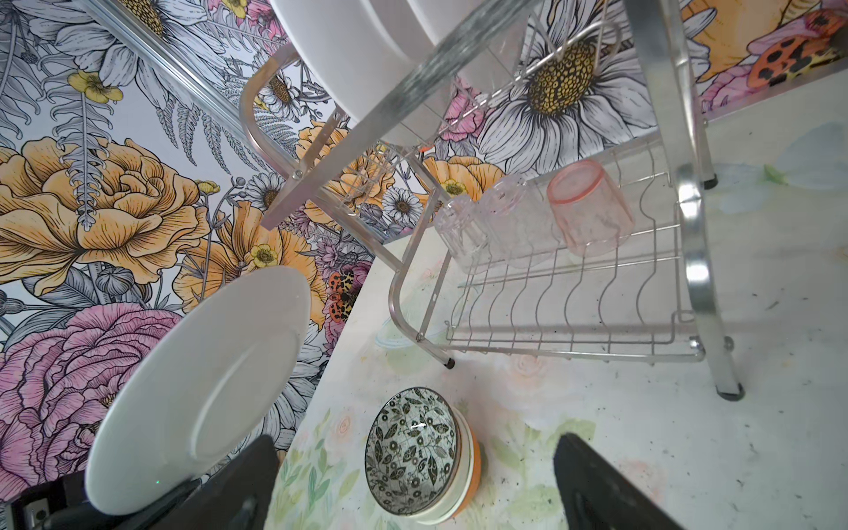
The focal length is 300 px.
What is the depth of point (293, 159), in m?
0.801
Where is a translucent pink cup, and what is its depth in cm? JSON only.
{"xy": [593, 216], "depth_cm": 30.2}
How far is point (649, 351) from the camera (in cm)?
29.9
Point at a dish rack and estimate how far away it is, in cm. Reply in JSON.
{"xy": [552, 308], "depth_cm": 40.0}
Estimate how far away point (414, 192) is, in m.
0.754
